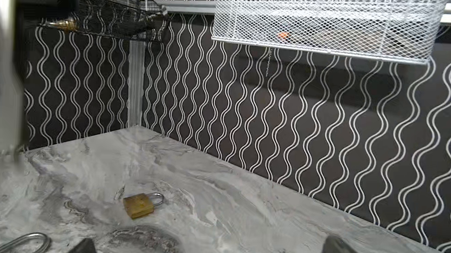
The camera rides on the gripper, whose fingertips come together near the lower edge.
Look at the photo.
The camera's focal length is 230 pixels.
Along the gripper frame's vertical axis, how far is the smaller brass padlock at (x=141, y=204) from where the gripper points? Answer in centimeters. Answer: down by 22.7 cm
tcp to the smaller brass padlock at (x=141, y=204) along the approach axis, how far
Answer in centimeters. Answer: 24.4 cm
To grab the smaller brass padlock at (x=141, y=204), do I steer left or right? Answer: left
